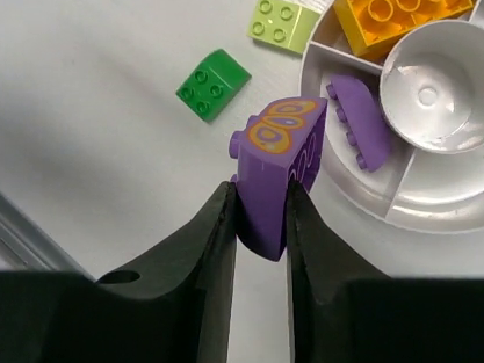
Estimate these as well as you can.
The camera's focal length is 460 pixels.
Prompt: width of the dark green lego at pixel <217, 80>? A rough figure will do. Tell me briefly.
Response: Maybe 48 mm.

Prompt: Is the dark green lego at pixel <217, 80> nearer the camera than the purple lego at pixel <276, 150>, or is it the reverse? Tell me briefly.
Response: Should be the purple lego.

